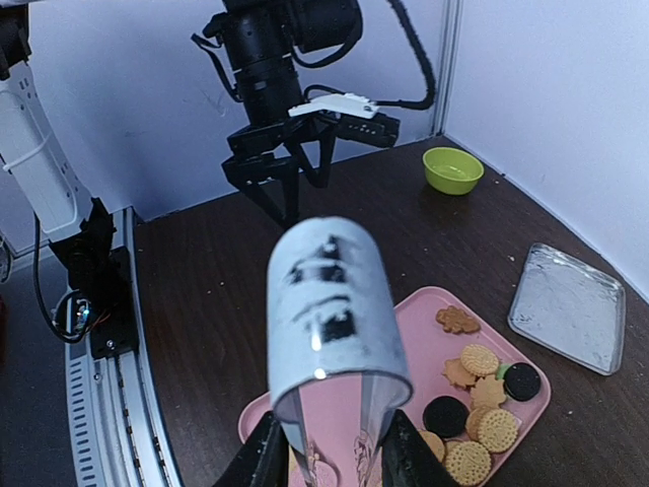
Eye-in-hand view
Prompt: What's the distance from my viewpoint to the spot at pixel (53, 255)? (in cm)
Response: approx. 48.6 cm

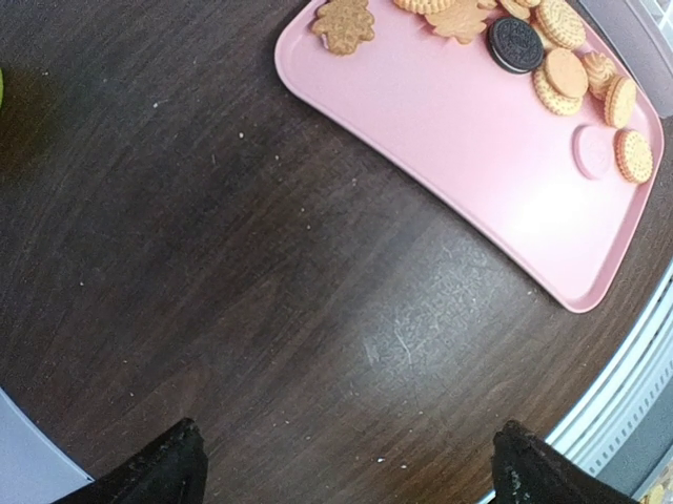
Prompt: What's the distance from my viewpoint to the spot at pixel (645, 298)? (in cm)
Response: approx. 26.2 cm

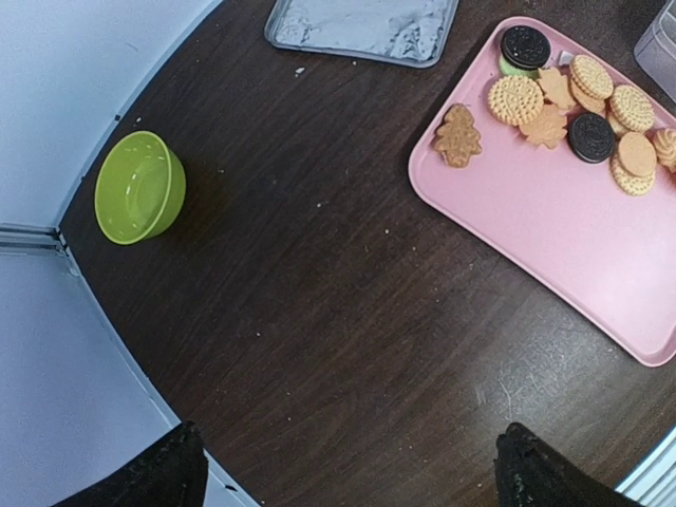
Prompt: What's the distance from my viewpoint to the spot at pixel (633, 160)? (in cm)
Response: approx. 23.1 cm

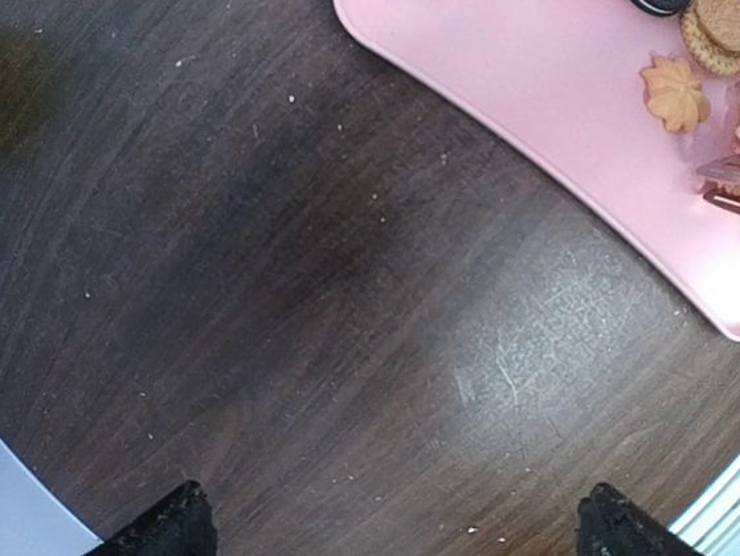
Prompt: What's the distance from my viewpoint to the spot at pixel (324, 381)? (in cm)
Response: approx. 21.4 cm

